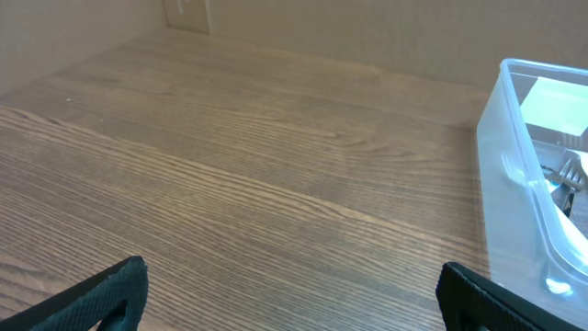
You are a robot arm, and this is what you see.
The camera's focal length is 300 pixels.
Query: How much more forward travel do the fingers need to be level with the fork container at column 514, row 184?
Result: Roughly 14.2 cm.
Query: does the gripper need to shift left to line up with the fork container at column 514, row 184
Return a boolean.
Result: false
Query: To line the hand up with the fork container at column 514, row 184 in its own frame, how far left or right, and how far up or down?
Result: 18.1 cm right; 4.8 cm down.
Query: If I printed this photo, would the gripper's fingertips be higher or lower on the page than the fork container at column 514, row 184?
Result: Lower.
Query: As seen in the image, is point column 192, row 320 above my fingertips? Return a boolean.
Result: False.
